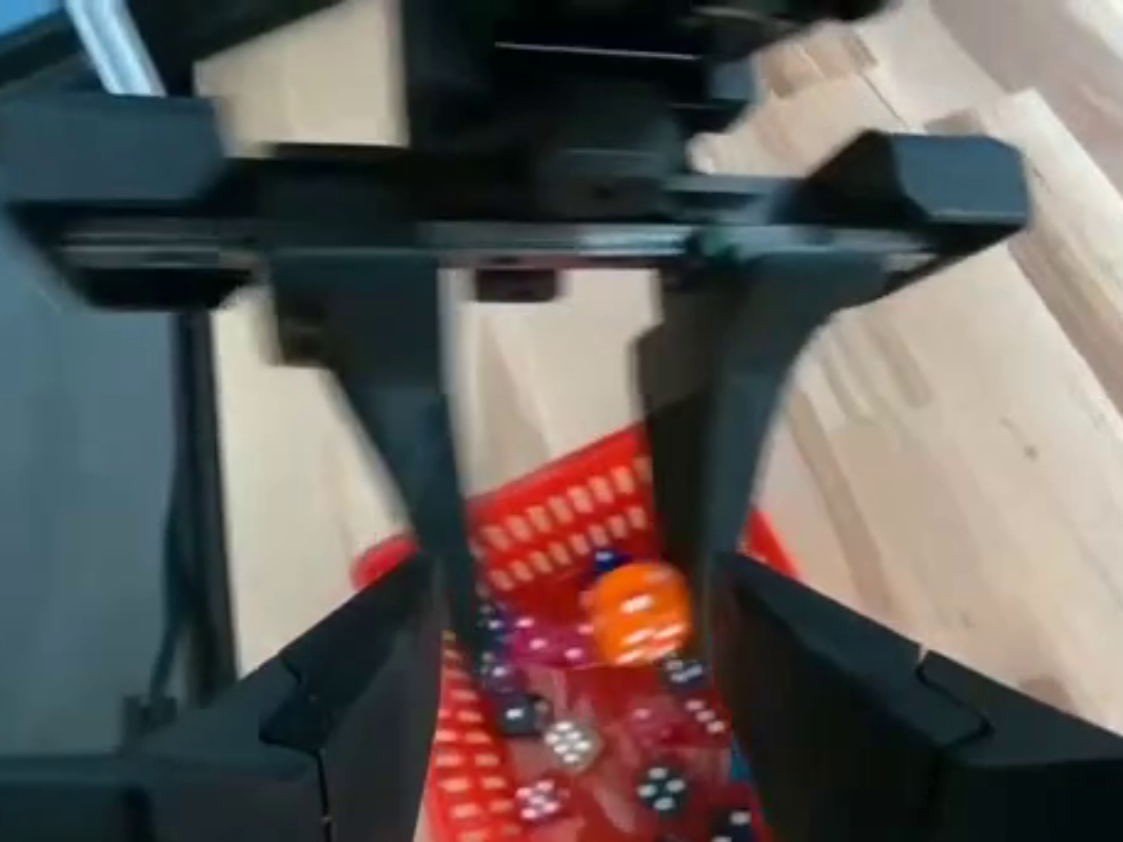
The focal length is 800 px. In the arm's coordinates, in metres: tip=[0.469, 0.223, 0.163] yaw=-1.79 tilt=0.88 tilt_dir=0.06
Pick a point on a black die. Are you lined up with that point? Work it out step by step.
Black die: at (732, 835)
Where the gripper would land if lowered vertically: (712, 735)
Gap right in the picture ~ 0.003 m
Gap up in the picture ~ -0.029 m
Picture right, in the arm's axes = (cos(yaw), sin(yaw)) = (cos(-1.79), sin(-1.79)) = (-0.217, -0.976)
Picture up, in the arm's axes = (-sin(yaw), cos(yaw)) = (0.976, -0.217)
Move = gap right * picture right + gap up * picture up = 0.003 * (-0.217, -0.976) + (-0.029) * (0.976, -0.217) = (-0.029, 0.003) m
Target = tip + move = (0.469, 0.223) + (-0.029, 0.003) = (0.440, 0.226) m
Distance to move = sqrt((-0.029)**2 + 0.003**2) = 0.029 m
Lined up (within 0.02 m)? 0.029 >= 0.02, so no
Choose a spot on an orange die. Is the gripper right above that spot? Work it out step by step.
Orange die: at (639, 601)
Where the gripper would land if lowered vertically: (712, 735)
Gap right in the picture ~ -0.002 m
Gap up in the picture ~ 0.010 m
Picture right, in the arm's axes = (cos(yaw), sin(yaw)) = (cos(-1.79), sin(-1.79)) = (-0.217, -0.976)
Picture up, in the arm's axes = (-sin(yaw), cos(yaw)) = (0.976, -0.217)
Move = gap right * picture right + gap up * picture up = -0.002 * (-0.217, -0.976) + 0.010 * (0.976, -0.217) = (0.010, 0.000) m
Target = tip + move = (0.469, 0.223) + (0.010, 0.000) = (0.479, 0.223) m
Distance to move = sqrt(0.010**2 + 0.000**2) = 0.010 m
Lined up (within 0.02 m)? 0.010 < 0.02, so yes
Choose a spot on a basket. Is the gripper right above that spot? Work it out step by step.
Basket: at (575, 508)
Where the gripper would land if lowered vertically: (712, 735)
Gap right in the picture ~ -0.033 m
Gap up in the picture ~ 0.064 m
Picture right, in the arm's axes = (cos(yaw), sin(yaw)) = (cos(-1.79), sin(-1.79)) = (-0.217, -0.976)
Picture up, in the arm's axes = (-sin(yaw), cos(yaw)) = (0.976, -0.217)
Move = gap right * picture right + gap up * picture up = -0.033 * (-0.217, -0.976) + 0.064 * (0.976, -0.217) = (0.070, 0.018) m
Target = tip + move = (0.469, 0.223) + (0.070, 0.018) = (0.539, 0.241) m
Distance to move = sqrt(0.070**2 + 0.018**2) = 0.072 m
Lined up (within 0.02 m)? 0.072 >= 0.02, so no
